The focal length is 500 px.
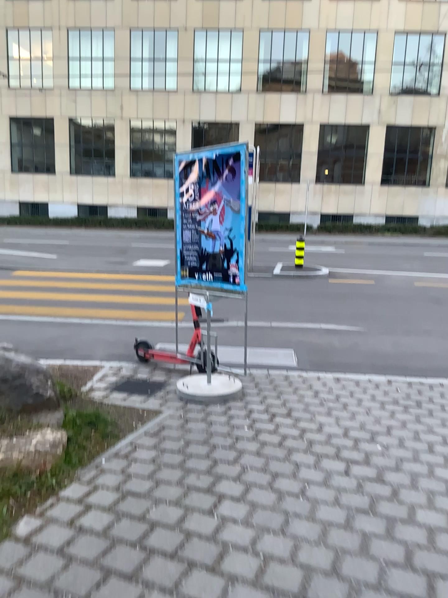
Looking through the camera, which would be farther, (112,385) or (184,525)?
(112,385)

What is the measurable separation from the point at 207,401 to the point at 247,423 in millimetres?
540

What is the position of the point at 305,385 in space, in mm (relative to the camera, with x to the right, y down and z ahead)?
(823, 926, 4957)

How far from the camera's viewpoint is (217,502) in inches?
107

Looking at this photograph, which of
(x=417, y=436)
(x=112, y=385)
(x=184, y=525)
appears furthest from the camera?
(x=112, y=385)

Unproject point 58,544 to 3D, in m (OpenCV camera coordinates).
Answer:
(-0.77, 1.17, 2.32)

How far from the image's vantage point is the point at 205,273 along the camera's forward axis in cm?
465

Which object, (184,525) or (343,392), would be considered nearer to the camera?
(184,525)

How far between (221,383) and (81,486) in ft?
6.67

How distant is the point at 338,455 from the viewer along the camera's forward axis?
11.1 feet

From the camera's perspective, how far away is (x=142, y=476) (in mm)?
2988

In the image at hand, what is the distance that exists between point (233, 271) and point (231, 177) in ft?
2.63

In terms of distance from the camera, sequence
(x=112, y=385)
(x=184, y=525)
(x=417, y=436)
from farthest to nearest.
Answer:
(x=112, y=385) > (x=417, y=436) > (x=184, y=525)

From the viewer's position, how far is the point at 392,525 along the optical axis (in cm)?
259

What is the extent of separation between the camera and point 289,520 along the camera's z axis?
2.58 meters

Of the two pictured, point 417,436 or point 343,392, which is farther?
point 343,392

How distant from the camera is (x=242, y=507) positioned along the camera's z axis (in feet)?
8.82

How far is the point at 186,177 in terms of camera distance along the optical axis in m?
4.66

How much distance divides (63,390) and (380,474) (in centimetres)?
230

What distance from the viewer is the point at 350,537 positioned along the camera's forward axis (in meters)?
2.47

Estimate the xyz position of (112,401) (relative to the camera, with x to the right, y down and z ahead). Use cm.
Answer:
(-94, 92, 419)

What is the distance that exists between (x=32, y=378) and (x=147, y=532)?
1.67m

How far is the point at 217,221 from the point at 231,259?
37 cm
